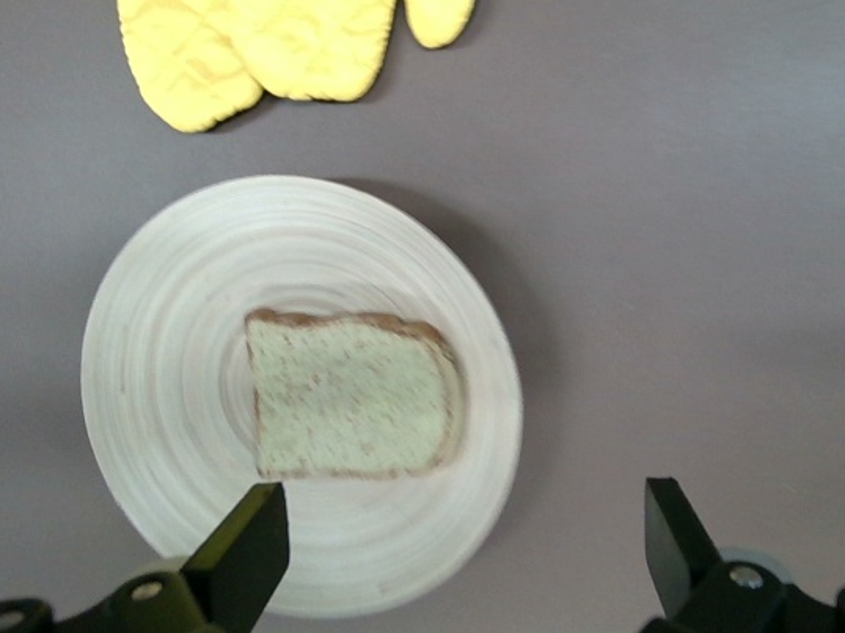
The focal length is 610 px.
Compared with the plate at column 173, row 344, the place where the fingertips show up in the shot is lower.
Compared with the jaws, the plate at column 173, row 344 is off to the left.
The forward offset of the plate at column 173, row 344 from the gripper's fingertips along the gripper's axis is 25.4 centimetres.
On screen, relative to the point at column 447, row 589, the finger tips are higher.
